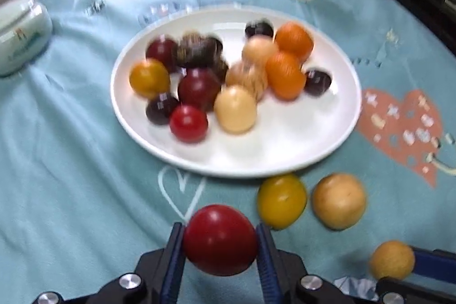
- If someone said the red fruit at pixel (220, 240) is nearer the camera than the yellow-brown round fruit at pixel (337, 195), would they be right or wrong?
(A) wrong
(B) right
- B
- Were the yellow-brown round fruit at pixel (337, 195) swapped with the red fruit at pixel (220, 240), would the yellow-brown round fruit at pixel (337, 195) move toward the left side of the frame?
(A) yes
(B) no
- A
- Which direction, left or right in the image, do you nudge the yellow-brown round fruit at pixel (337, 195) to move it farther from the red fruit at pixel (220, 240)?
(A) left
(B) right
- B
